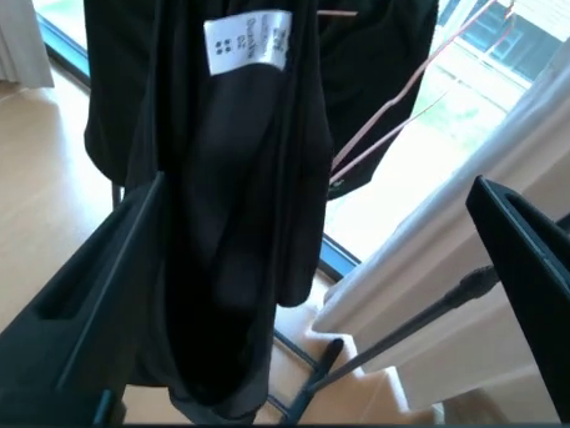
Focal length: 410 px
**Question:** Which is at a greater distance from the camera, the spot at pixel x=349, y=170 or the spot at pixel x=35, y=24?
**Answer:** The spot at pixel x=35, y=24, it's more distant.

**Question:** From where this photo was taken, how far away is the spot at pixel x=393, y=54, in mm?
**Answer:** It's 562 mm away.

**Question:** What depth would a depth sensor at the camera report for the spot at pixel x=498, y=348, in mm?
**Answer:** The spot at pixel x=498, y=348 sits about 898 mm away.

